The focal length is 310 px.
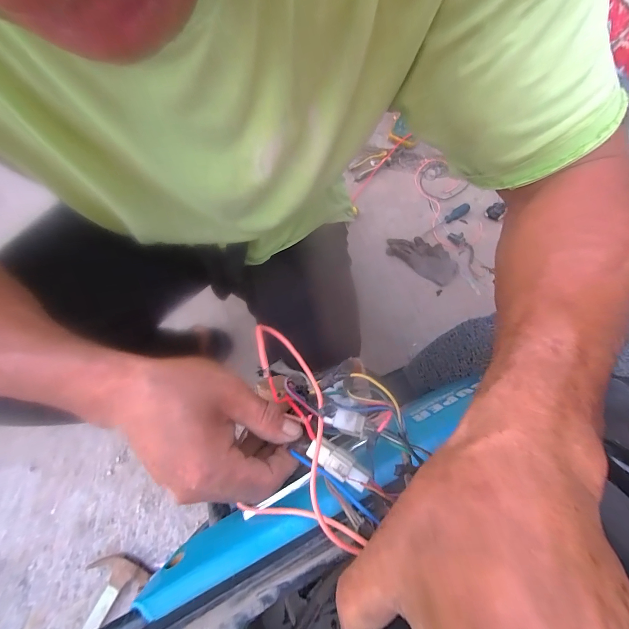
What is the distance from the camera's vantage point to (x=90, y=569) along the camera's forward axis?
0.630 meters

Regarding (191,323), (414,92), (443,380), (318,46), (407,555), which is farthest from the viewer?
(191,323)

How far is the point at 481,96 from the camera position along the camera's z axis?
201 millimetres

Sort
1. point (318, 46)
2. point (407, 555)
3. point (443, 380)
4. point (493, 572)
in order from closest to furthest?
point (493, 572)
point (407, 555)
point (318, 46)
point (443, 380)

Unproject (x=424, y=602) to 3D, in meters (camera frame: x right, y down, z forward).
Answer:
(0.040, 0.104, 0.112)

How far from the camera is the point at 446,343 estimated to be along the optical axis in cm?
43.2

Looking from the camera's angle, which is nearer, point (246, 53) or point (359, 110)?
point (246, 53)

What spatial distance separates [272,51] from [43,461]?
898 millimetres

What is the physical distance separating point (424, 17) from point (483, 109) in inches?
2.57

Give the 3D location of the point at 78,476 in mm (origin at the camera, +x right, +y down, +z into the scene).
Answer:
(-521, 359, 685)

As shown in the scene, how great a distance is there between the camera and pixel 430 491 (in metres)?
0.132

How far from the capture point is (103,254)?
39.3 cm

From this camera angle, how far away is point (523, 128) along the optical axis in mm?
203

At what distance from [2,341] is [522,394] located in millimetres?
310

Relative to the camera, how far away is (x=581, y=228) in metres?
0.190

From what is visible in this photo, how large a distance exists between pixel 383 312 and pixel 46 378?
0.725 meters

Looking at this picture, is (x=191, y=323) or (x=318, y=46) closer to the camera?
(x=318, y=46)

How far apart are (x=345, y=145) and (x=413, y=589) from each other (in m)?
0.284

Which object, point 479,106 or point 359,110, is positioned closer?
point 479,106

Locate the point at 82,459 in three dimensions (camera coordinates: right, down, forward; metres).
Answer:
(-0.521, 0.326, 0.696)

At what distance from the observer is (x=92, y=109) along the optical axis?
195 mm

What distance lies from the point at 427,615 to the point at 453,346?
14.24 inches

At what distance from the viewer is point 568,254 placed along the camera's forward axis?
7.23 inches
